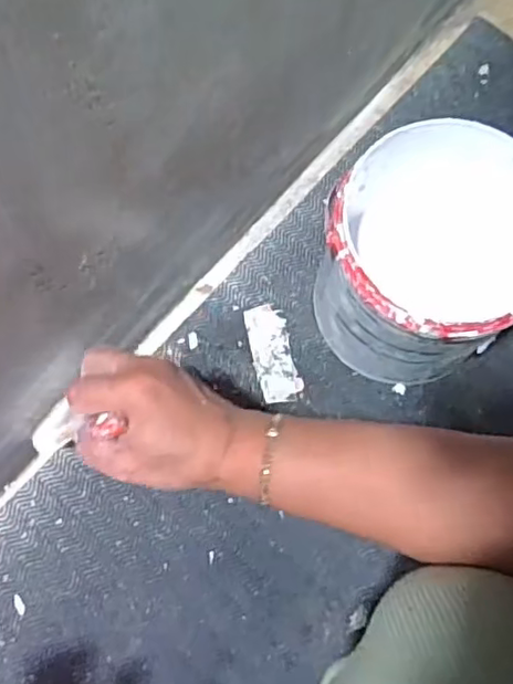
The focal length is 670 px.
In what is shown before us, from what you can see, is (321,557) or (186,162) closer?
(186,162)

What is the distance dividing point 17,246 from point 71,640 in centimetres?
35.9

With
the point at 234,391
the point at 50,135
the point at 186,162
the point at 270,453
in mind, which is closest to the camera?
the point at 50,135

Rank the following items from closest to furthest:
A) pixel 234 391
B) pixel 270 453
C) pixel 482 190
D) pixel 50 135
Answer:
pixel 50 135, pixel 270 453, pixel 482 190, pixel 234 391

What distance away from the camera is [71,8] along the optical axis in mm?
278

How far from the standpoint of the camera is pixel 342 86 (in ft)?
2.058

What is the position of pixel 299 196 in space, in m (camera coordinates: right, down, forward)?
(0.045, -0.157, 0.708)

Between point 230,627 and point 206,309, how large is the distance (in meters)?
0.283

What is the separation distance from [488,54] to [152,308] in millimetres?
493

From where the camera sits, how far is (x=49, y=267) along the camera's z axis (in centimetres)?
41.4

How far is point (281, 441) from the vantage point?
409 mm

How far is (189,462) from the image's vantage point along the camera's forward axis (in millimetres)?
414

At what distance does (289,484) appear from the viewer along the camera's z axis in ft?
1.310

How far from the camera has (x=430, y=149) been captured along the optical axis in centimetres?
57.3

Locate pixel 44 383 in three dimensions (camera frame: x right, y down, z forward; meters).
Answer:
(-0.169, 0.032, 0.539)

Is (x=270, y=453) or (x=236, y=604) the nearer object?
(x=270, y=453)

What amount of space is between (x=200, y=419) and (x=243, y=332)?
245 mm

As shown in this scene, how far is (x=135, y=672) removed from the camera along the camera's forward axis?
57.1 centimetres

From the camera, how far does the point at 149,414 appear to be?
40.7cm

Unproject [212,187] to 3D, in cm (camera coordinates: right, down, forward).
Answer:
(-3.6, -12.9, 54.6)

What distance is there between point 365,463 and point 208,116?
0.254m

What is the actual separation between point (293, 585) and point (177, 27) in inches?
17.92

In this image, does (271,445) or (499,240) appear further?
(499,240)
